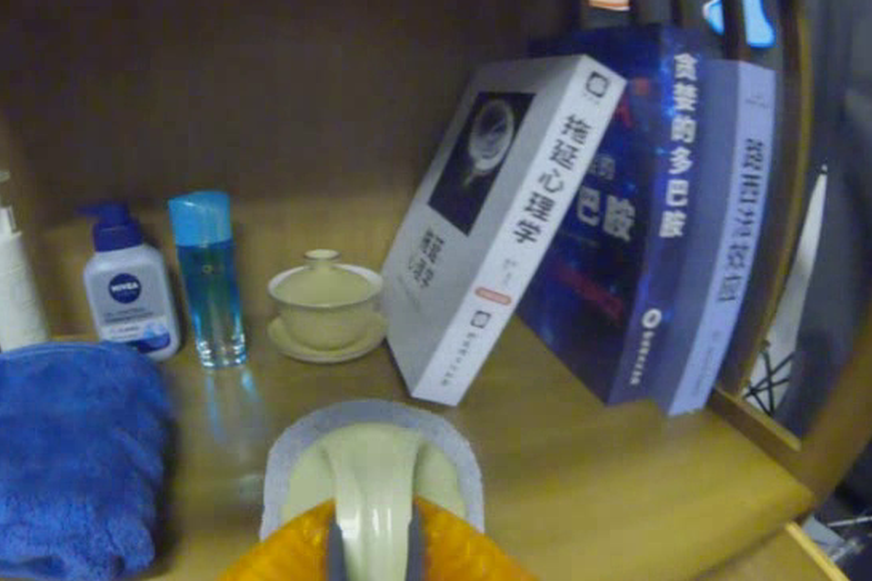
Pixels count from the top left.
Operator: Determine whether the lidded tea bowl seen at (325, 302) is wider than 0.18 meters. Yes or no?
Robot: no
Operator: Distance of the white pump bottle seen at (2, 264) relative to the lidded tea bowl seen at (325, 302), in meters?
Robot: I'd say 0.237 meters.
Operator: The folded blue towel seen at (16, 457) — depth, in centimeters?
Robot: Around 18.2 centimeters.
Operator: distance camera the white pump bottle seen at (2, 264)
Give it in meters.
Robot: Roughly 0.301 meters.
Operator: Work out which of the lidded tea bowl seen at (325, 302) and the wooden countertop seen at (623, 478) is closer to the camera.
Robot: Closer: the wooden countertop
